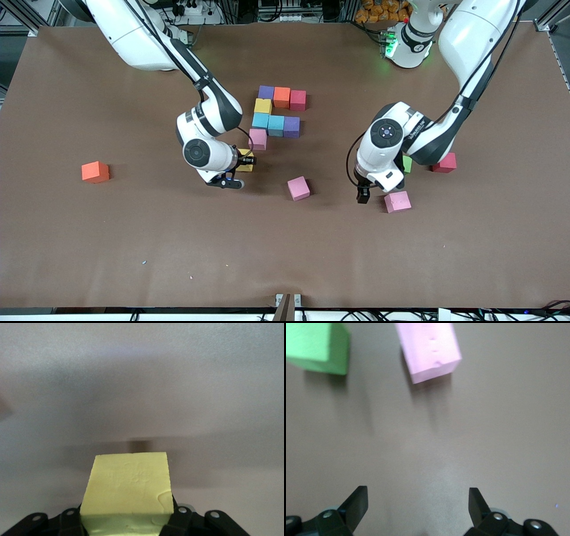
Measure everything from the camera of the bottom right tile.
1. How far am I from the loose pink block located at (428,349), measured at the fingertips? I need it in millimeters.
About 159 millimetres.
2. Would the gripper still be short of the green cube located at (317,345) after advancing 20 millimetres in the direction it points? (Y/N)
Y.
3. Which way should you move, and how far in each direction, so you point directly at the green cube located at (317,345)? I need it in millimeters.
Left 112 millimetres and up 153 millimetres.
